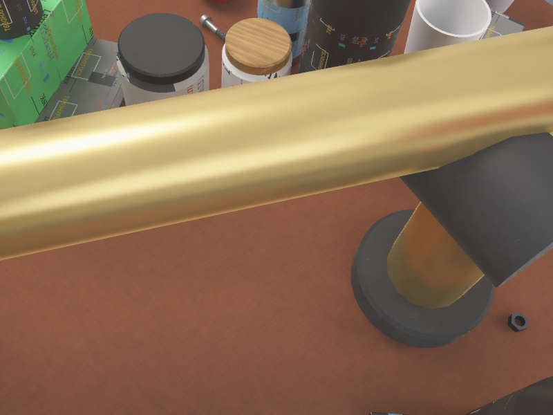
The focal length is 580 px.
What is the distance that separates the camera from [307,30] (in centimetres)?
55.2

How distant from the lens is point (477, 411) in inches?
19.07

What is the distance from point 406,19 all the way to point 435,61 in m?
0.435

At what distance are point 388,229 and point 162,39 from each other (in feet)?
0.932

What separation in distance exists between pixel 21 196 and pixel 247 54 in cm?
30.7

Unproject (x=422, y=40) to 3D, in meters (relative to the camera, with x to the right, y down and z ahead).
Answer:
(0.157, -0.180, 0.625)

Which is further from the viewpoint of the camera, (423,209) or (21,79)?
(21,79)

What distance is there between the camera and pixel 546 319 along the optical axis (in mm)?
567

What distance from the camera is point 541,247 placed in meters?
0.344

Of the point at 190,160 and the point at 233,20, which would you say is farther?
the point at 233,20

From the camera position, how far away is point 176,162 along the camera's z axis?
325 mm

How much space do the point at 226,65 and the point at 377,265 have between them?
0.247 m

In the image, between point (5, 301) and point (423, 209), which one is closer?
point (423, 209)

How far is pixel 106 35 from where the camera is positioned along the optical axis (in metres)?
0.688

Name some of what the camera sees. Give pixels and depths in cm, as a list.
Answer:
- jar (162, 59): 54.4 cm
- nut (520, 319): 56.1 cm
- bolt (208, 23): 69.8 cm

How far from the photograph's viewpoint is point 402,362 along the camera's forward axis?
533mm

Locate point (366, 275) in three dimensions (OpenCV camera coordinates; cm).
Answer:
(8.3, 6.3, 53.3)

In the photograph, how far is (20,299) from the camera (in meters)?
0.528
